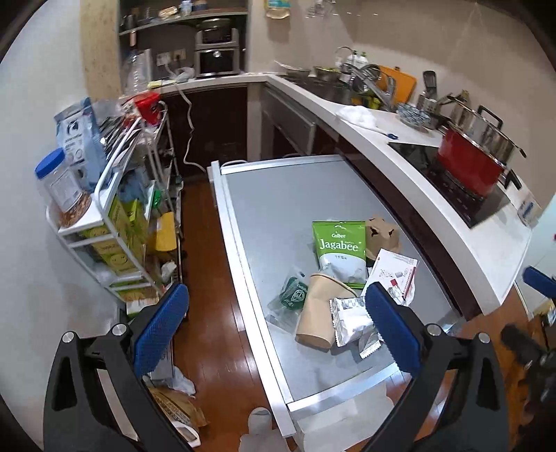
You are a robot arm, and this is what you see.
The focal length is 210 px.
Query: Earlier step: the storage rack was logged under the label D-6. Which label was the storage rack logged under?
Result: The storage rack was logged under the label D-6.
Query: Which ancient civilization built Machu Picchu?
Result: The Inca
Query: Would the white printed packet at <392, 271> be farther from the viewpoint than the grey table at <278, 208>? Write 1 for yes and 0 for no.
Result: 0
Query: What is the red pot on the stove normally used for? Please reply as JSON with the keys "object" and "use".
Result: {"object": "red pot", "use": "cooking food on a stove"}
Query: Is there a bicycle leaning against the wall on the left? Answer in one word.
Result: No
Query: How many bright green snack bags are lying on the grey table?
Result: There is one bright green snack bag on the grey table.
